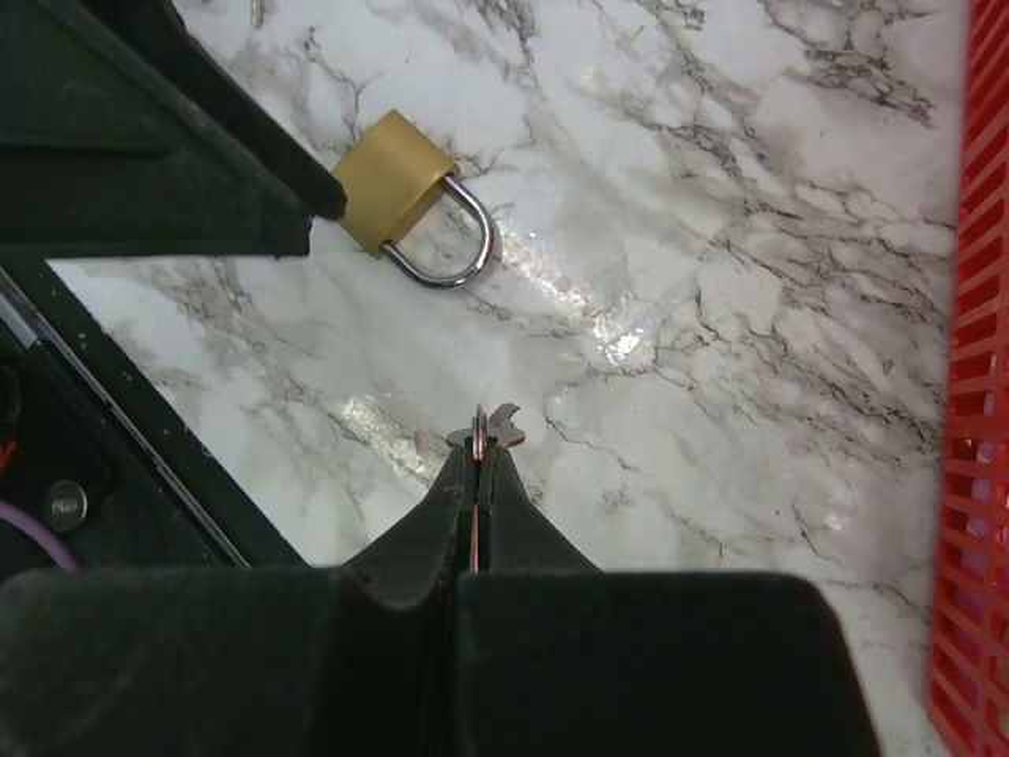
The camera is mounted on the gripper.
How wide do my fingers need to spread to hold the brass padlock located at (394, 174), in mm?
Roughly 64 millimetres.

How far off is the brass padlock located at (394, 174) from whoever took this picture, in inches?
Maybe 12.8 inches.

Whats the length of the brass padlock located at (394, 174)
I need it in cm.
Around 9.9 centimetres, longest side.

